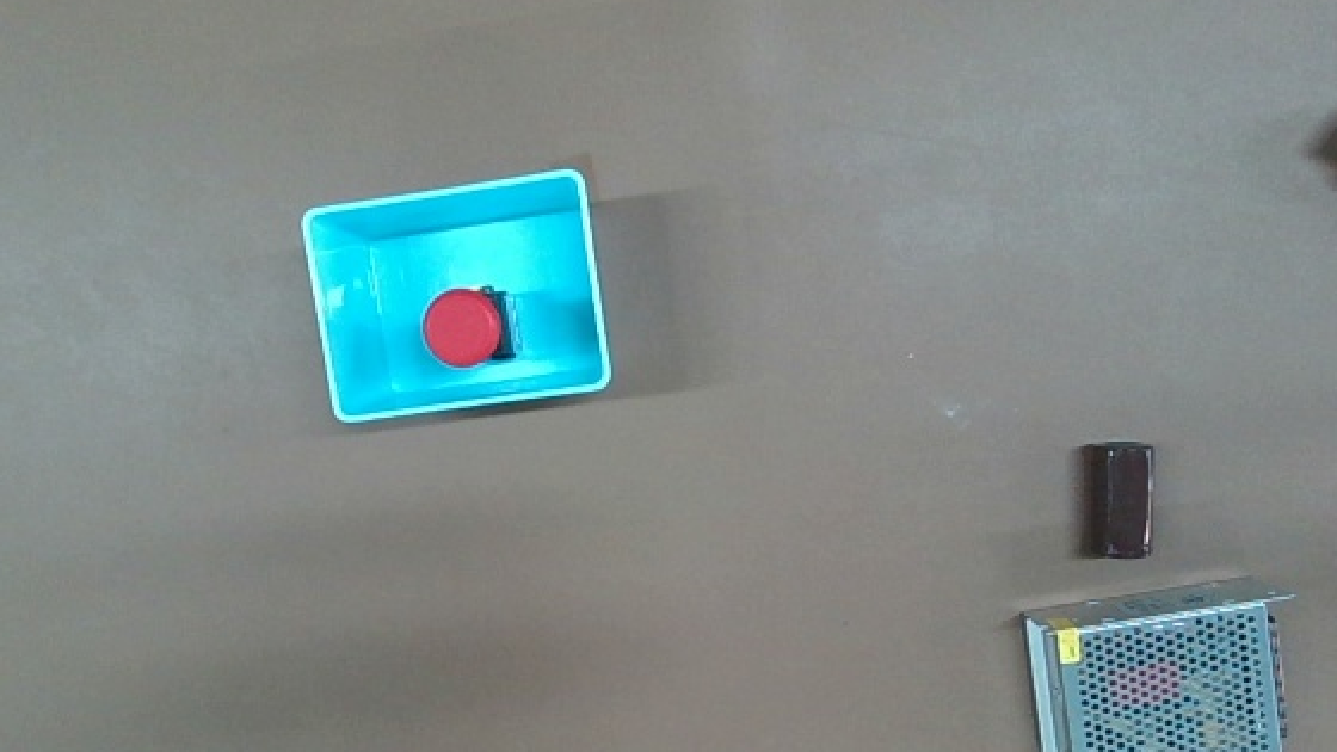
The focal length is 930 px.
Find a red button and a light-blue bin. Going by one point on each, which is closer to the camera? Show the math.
Red button: pixel (464, 328), depth ≈ 46.2 cm
Light-blue bin: pixel (507, 237), depth ≈ 53.0 cm
Comparison: 46.2 < 53.0
Closer to the camera: red button
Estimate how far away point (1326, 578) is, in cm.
52.0
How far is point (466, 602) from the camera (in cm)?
56.1
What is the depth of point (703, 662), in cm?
55.5
